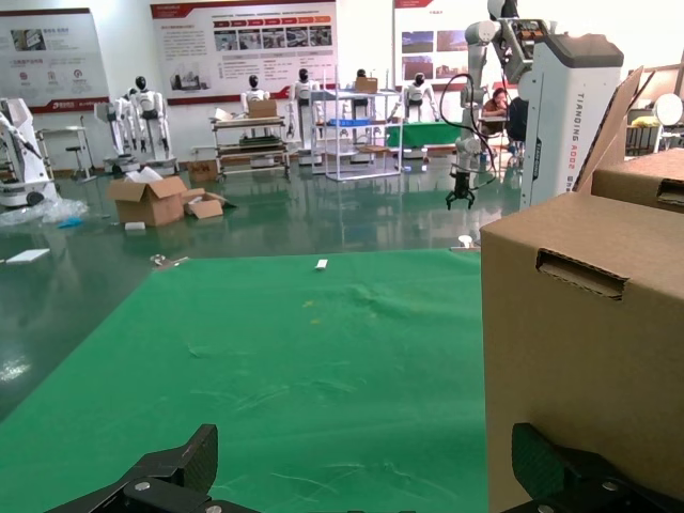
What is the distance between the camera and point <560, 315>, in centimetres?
15.9 centimetres
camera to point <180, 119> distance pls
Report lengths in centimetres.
604.6 centimetres
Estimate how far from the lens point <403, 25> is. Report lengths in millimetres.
5776 millimetres
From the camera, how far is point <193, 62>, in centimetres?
585.5 centimetres
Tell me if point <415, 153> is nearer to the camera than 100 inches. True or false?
false
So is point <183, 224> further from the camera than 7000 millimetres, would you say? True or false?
false
